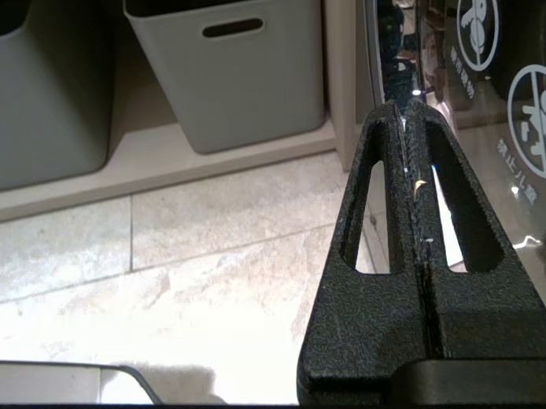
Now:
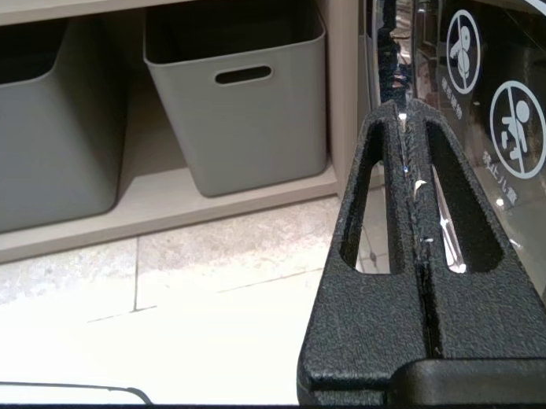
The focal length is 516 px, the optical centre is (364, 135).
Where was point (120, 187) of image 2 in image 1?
[110, 144]
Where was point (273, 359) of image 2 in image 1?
[273, 318]
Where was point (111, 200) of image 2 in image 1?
[101, 158]
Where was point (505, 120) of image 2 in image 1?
[526, 109]
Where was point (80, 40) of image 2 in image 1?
out of view
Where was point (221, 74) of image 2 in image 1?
[209, 27]
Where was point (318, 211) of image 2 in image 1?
[316, 167]
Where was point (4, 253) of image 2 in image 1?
out of view
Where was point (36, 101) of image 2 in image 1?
[10, 58]
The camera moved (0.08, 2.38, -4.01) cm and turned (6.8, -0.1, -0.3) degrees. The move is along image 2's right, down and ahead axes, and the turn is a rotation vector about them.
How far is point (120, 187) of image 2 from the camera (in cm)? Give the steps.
Same point in image 1: (110, 144)
Lens distortion: small
Without the rotation = (110, 144) rotated by (-6.8, 0.1, 0.3) degrees = (109, 204)
Parallax in y = 204 − 187 = 17 px
Pixels from centre = 204 − 135 = 69 px
Depth = (focal length × move down − pixels from centre × move ahead) ÷ parallax = (516 × 2.38 − 69 × (-4.01)) ÷ 17 = (1228.08 − (-276.69)) ÷ 17 = 1504.77 ÷ 17 = 88.5 cm
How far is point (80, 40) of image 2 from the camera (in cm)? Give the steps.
Same point in image 1: out of view, so can't triangulate
Depth by eye ≈ 79.4 cm
